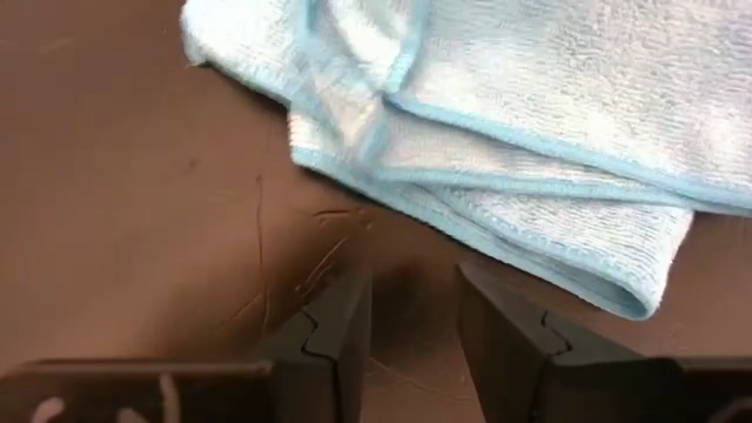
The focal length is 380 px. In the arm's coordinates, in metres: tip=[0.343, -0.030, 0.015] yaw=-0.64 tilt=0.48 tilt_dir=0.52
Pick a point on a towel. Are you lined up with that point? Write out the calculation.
Towel: at (450, 115)
Where the gripper would land: (397, 276)
Error right in the image ≈ 0.012 m
Error up in the image ≈ 0.050 m
Image right, in the arm's axes = (cos(yaw), sin(yaw)) = (cos(-0.64), sin(-0.64)) = (0.802, -0.597)
Image up, in the arm's axes = (-sin(yaw), cos(yaw)) = (0.597, 0.802)
Move = error right * image right + error up * image up = 0.012 * (0.802, -0.597) + 0.050 * (0.597, 0.802) = (0.039, 0.033) m
Target = tip + move = (0.343, -0.030) + (0.039, 0.033) = (0.382, 0.003) m
Length of the move = sqrt(0.039^2 + 0.033^2) = 0.051 m
Lined up (within 0.02 m)? 0.051 >= 0.02, so no
